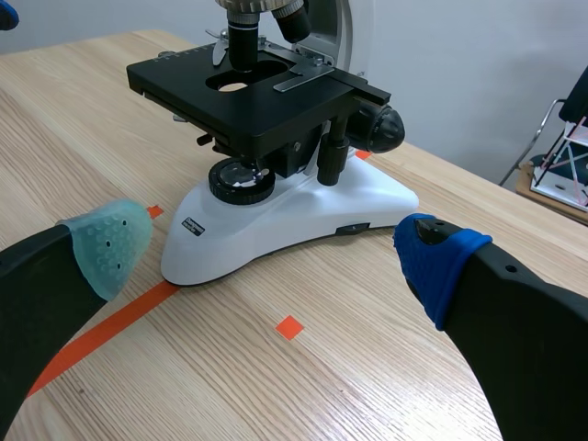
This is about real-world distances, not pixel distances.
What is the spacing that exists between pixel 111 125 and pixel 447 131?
117.9 centimetres

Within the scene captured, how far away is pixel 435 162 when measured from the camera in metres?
0.566

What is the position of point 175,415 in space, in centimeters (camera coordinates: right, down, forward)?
(-9.3, 14.8, 26.6)

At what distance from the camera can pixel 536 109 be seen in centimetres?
128.1

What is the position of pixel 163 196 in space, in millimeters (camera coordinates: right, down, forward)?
(-166, -27, 437)

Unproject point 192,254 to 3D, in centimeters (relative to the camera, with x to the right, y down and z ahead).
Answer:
(-9.6, 3.2, 32.3)

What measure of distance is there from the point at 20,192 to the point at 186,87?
302 mm

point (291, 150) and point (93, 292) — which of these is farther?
point (291, 150)

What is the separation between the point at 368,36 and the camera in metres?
0.326

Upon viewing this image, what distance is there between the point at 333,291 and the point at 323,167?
124 mm

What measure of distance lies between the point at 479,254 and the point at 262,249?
0.286m

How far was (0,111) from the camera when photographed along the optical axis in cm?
53.6

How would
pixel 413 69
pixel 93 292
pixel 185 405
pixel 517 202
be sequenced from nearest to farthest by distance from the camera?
pixel 93 292 → pixel 185 405 → pixel 517 202 → pixel 413 69

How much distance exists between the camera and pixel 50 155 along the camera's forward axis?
47.1cm

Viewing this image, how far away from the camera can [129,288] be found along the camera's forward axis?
34.0 cm

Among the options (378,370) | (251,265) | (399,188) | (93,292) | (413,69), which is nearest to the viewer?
(93,292)

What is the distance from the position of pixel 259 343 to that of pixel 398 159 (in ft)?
1.208

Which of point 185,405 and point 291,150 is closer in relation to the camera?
point 185,405

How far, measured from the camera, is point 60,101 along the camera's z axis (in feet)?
1.885

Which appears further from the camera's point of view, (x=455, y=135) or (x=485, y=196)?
(x=455, y=135)

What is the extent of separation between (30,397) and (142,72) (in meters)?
0.256

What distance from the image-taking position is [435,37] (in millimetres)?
1105

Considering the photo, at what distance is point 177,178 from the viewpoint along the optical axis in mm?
464
